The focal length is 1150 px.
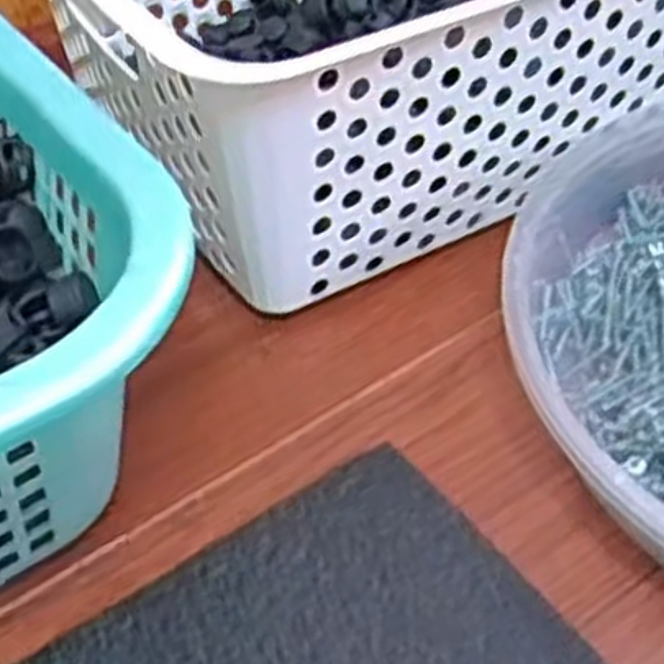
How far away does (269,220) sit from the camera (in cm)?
36.5

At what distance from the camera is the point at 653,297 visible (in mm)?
384

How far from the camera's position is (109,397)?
1.019 feet

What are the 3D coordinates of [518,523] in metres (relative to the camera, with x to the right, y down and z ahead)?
(0.056, 0.057, 0.347)

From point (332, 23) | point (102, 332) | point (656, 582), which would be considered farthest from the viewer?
point (332, 23)

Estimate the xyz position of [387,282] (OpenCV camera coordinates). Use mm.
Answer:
(21, -18, 426)

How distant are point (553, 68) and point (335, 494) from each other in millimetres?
159

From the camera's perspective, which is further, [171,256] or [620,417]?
[620,417]

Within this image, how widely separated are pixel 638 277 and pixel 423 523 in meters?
0.12

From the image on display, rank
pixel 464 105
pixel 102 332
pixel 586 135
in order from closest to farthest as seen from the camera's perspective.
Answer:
pixel 102 332 → pixel 464 105 → pixel 586 135

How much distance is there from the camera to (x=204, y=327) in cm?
40.2

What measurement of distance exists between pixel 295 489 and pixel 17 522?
0.09 metres

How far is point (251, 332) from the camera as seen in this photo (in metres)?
0.40

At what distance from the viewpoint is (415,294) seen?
41.9 cm

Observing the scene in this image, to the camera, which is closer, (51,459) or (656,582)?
(51,459)

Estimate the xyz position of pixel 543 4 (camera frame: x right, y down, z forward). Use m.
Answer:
(0.067, -0.104, 0.357)

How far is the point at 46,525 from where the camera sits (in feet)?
1.05

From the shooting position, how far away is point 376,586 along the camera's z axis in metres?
0.32

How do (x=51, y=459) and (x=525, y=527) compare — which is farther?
(x=525, y=527)

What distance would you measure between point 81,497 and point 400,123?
14.9 cm

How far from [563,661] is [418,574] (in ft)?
0.15

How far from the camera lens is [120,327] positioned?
26.3 cm

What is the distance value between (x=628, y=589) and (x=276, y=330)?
14.7cm
